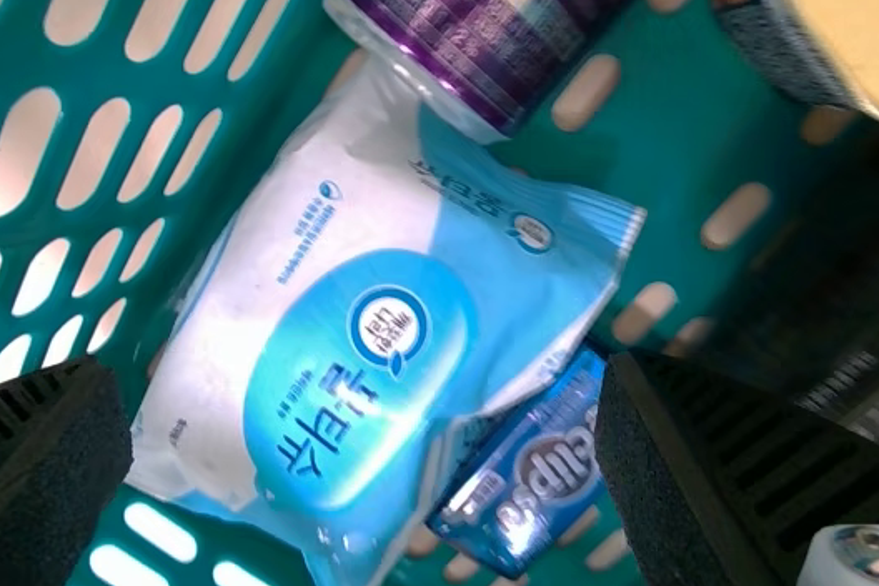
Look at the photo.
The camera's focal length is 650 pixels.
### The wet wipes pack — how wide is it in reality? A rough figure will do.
8 centimetres

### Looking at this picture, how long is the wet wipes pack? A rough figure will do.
12 centimetres

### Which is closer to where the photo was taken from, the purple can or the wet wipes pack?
The purple can

